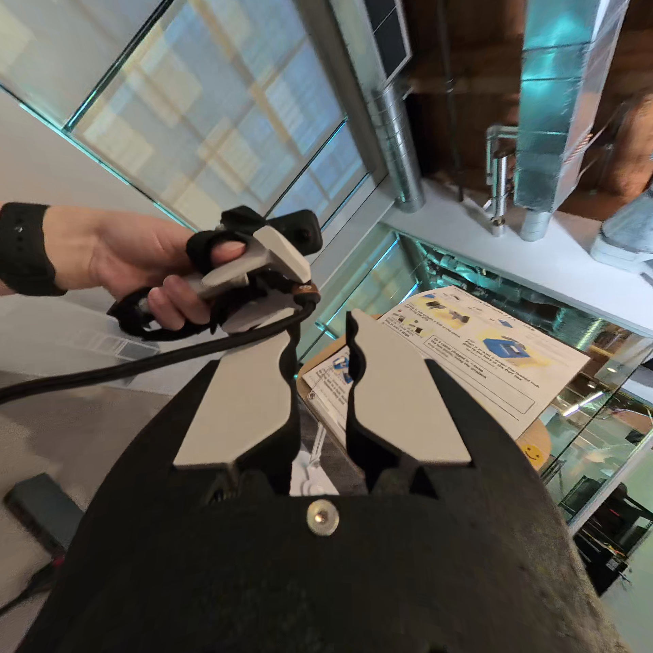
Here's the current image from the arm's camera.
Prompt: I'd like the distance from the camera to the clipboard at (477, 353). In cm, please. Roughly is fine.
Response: 45 cm

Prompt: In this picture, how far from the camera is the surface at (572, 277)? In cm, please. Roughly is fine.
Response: 235 cm

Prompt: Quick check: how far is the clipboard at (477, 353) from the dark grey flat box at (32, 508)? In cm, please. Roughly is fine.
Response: 53 cm

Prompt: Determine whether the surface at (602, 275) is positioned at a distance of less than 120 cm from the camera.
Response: no

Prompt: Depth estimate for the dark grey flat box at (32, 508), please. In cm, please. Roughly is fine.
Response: 20 cm

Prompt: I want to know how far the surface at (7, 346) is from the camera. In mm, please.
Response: 271 mm

